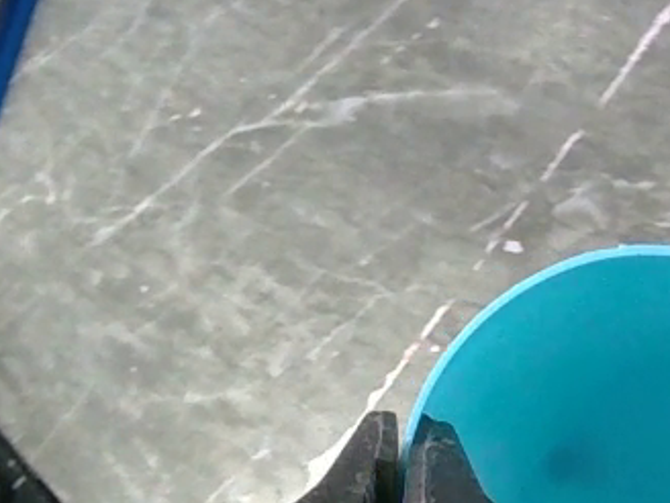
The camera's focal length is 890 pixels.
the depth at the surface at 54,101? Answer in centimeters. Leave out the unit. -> 56.8
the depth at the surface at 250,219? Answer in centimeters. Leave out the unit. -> 48.1
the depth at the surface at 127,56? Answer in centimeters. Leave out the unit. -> 54.9
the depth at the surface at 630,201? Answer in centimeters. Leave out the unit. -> 39.0
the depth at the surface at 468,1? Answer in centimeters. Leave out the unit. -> 45.5
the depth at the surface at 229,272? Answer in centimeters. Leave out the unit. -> 47.9
